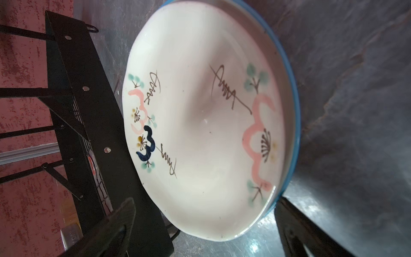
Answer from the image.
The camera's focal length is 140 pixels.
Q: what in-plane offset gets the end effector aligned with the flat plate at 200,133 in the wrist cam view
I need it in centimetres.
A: 0.1 cm to the left, 1.9 cm up.
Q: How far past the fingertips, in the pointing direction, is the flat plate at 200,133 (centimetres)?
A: Approx. 5.8 cm.
